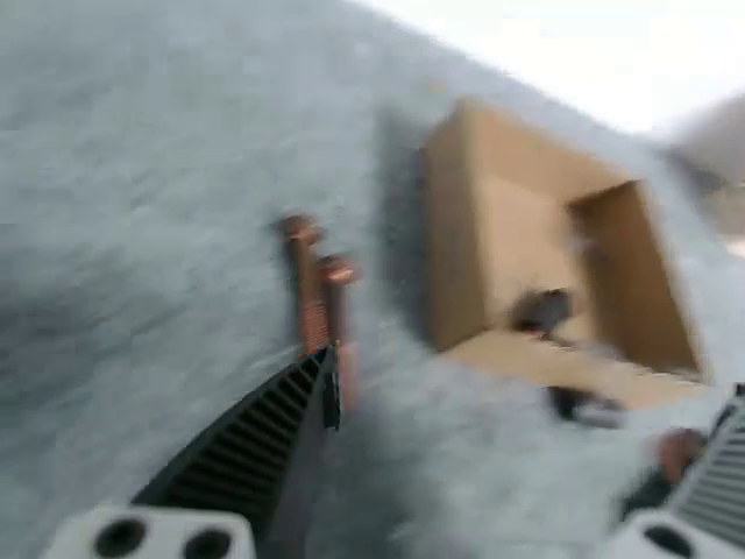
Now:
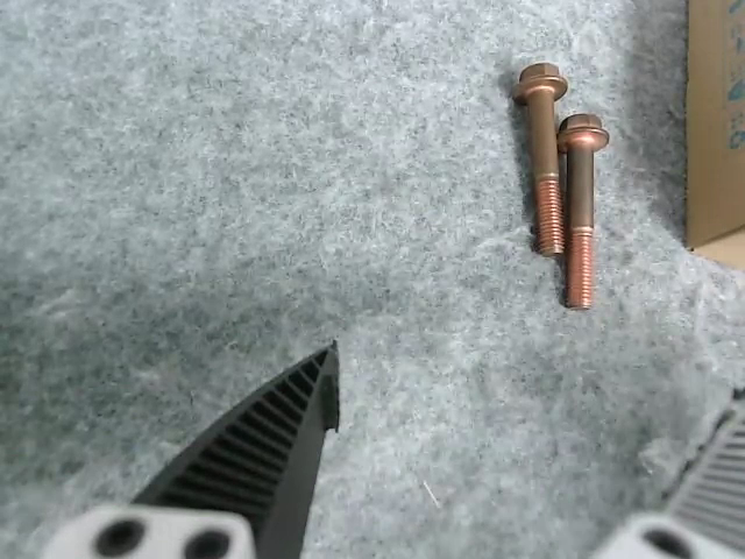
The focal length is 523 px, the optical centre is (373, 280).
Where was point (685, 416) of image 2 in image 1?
[430, 500]
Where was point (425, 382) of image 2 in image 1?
hidden
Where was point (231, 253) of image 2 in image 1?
out of view
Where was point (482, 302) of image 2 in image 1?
hidden
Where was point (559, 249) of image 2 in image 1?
hidden
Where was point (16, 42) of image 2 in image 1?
out of view
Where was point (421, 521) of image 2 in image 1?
out of view
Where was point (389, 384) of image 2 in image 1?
hidden
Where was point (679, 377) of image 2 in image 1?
[426, 467]
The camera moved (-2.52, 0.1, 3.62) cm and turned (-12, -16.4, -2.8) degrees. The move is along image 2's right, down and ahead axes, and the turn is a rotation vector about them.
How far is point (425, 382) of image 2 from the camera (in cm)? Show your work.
Match in image 1: hidden, so can't triangulate
Depth by eye ≈ 17.3 cm
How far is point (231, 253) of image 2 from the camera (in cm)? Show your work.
Match in image 1: out of view, so can't triangulate
Depth by eye ≈ 16.8 cm
